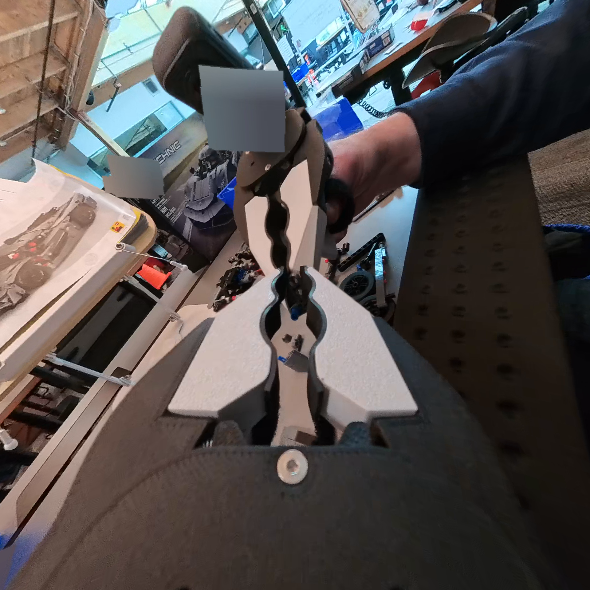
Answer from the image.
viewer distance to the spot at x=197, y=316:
48.0 cm
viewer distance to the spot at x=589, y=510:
10.3 cm
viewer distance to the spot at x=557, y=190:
102.0 cm
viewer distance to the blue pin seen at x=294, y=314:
15.2 cm
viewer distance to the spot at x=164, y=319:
58.2 cm
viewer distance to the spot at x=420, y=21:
114.6 cm
